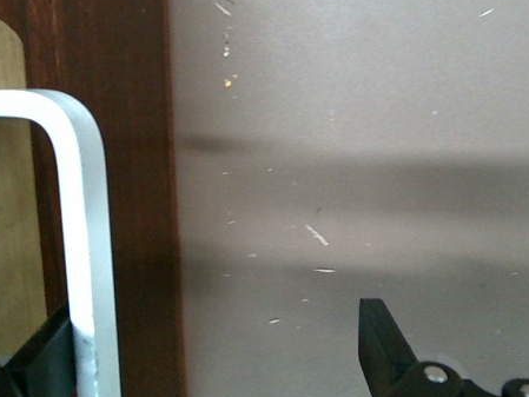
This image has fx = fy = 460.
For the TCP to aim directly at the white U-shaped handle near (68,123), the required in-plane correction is 4 centimeters to the left and 7 centimeters up.
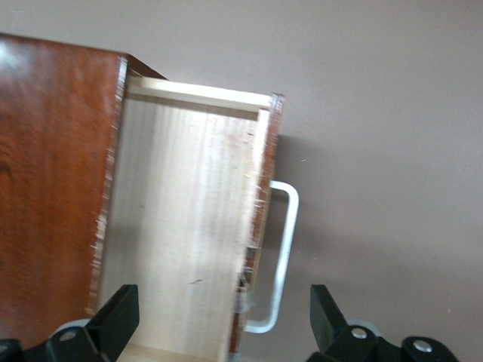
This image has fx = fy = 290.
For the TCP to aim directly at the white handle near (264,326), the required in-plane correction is 3 centimeters to the right and 10 centimeters down.
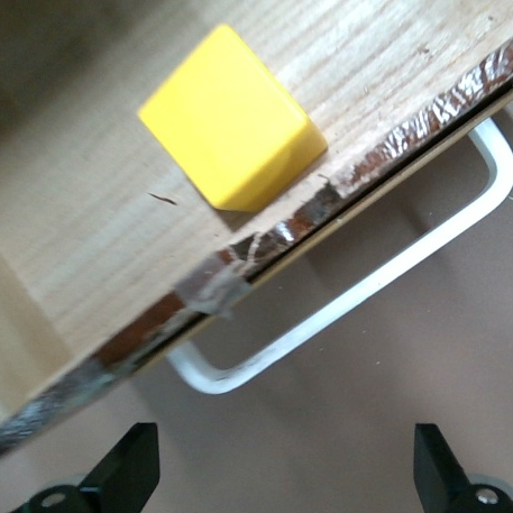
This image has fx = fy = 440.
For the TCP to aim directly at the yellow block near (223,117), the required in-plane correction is 2 centimeters to the left and 12 centimeters up.
